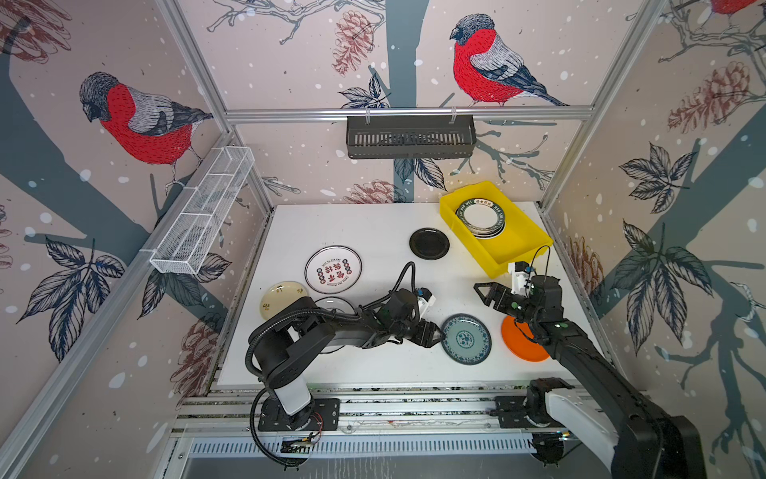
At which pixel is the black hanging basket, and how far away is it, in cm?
(365, 139), 97.0 cm
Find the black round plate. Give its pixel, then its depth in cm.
(430, 244), 108.2 cm
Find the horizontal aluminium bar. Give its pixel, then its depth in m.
(236, 115), 0.957 m
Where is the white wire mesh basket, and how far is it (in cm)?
(202, 207), 81.0 cm
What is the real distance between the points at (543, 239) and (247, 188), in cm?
113.7
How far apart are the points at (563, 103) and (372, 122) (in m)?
0.639
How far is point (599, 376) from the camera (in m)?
0.499
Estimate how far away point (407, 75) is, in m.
0.911
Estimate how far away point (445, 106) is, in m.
0.978
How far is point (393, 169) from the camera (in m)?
1.172
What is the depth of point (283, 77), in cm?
90.3
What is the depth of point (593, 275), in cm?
97.8
